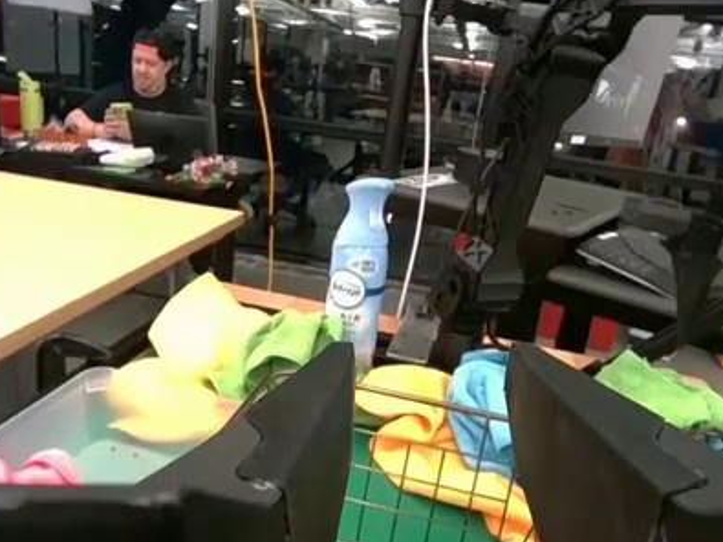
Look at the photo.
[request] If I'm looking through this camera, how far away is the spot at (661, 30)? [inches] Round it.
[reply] That's 45 inches.
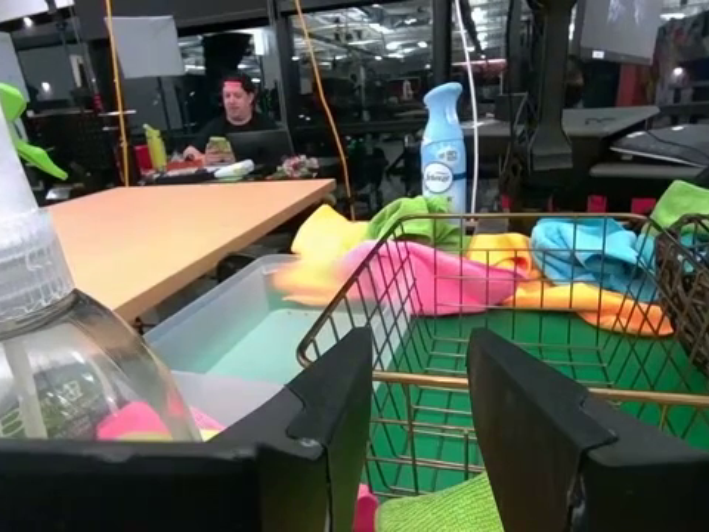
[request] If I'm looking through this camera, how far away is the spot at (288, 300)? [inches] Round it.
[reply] That's 23 inches.
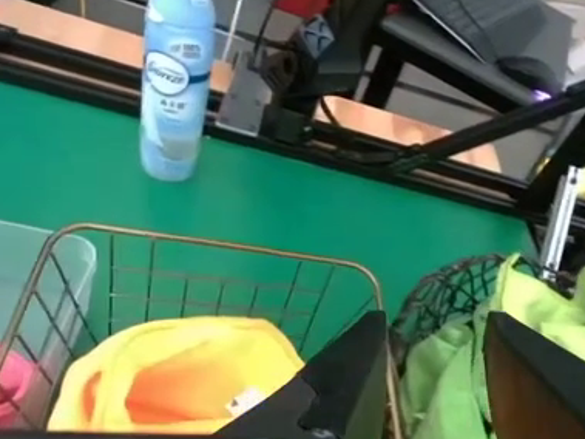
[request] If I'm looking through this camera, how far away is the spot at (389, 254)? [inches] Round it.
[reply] That's 23 inches.
